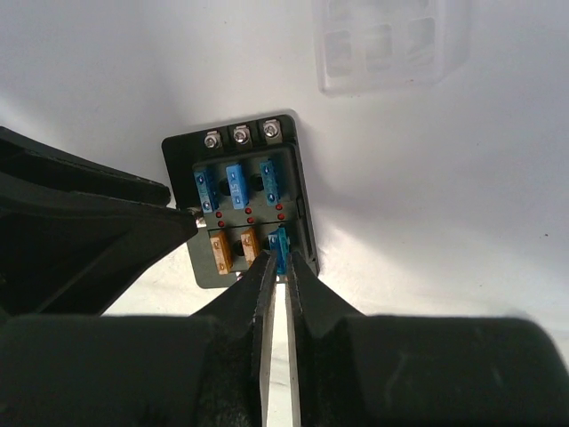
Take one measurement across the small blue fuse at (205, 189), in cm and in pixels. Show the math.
Physical size: about 2.0 cm
Opposite edges: (201, 171), (212, 212)
Size in the image = sqrt((212 - 201)^2 + (212 - 171)^2) = 42 px
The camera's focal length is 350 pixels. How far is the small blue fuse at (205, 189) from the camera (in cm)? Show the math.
Depth = focal length * physical size / size in the image = 350 * 2.0 / 42 = 16.7 cm
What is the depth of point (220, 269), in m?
0.168
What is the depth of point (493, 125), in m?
0.149
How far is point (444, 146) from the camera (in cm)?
15.6
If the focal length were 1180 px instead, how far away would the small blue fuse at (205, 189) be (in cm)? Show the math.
Depth = focal length * physical size / size in the image = 1180 * 2.0 / 42 = 56.2 cm
